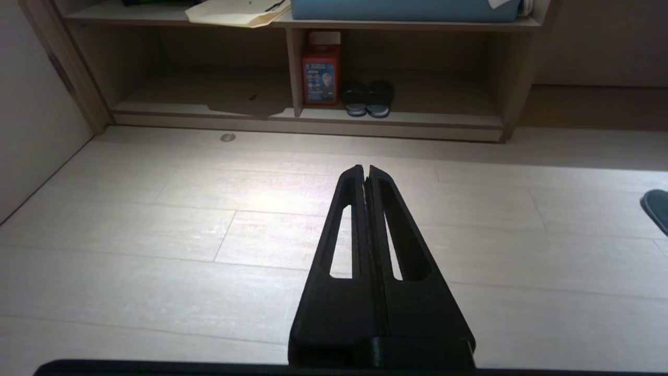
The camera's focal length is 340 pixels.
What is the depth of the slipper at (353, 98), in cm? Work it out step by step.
Actual span ≈ 10.8 cm
Edges: (341, 98), (367, 98)
Span in the image = 367 − 341 = 26 px
Depth = focal length × actual span ÷ span in the image = 340 × 10.8 ÷ 26 = 141.2 cm
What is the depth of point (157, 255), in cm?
93.1
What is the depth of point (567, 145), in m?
1.283
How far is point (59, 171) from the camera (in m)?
1.219
